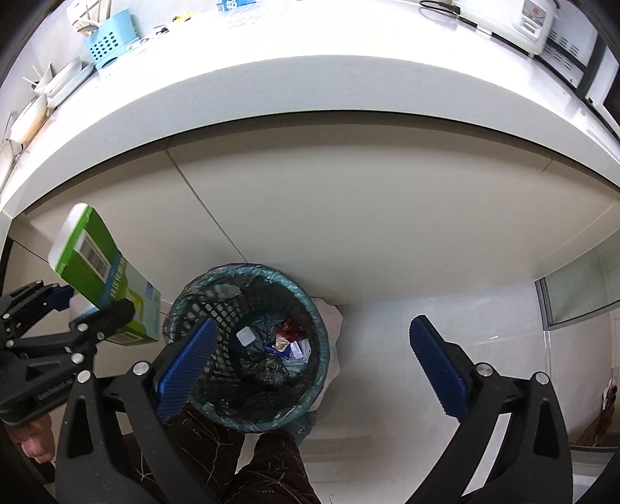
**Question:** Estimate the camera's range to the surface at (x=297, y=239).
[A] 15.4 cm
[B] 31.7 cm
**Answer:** B

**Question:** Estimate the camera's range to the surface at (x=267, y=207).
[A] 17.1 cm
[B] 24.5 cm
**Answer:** B

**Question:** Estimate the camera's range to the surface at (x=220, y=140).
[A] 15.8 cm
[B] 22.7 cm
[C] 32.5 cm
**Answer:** A

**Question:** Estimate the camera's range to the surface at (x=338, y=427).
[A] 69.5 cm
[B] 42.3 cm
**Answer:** A

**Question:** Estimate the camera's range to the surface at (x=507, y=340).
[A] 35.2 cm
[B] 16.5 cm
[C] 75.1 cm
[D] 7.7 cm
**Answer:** C

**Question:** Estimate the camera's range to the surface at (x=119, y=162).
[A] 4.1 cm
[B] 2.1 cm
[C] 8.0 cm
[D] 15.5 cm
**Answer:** D

